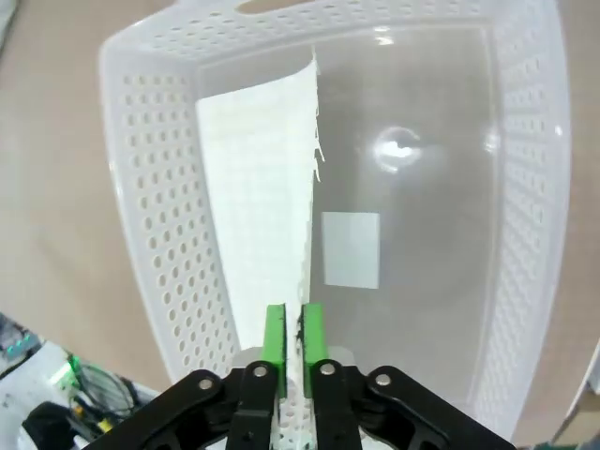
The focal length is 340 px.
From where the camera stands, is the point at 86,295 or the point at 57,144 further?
the point at 86,295

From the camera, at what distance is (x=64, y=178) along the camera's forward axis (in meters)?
0.296

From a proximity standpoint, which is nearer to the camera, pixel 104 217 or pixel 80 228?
pixel 104 217

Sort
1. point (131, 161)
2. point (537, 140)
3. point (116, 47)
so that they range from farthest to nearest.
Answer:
point (131, 161)
point (116, 47)
point (537, 140)

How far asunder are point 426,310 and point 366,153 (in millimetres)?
107

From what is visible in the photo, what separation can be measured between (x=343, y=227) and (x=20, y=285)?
0.553 m

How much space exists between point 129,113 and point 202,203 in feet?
0.271

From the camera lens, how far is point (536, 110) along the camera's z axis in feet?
0.349

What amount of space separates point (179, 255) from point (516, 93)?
213mm

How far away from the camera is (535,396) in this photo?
19.8 centimetres

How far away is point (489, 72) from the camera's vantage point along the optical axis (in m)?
0.152

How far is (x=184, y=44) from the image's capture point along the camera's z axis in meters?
0.161

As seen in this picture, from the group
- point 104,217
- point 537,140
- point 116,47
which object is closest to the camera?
point 537,140

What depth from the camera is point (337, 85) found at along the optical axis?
0.184 metres

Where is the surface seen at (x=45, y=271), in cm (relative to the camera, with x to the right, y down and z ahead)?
(-34.7, 5.3, 37.0)

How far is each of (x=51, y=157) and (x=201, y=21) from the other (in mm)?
278

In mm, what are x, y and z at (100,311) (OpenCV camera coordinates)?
(-230, 91, 340)

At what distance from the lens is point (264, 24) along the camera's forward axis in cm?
15.0

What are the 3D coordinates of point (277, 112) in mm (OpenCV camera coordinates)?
(-14, -74, 201)

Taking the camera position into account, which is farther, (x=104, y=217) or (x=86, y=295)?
(x=86, y=295)

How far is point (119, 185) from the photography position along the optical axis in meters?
0.167

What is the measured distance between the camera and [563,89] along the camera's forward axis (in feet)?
0.279

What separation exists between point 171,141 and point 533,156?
0.198 metres
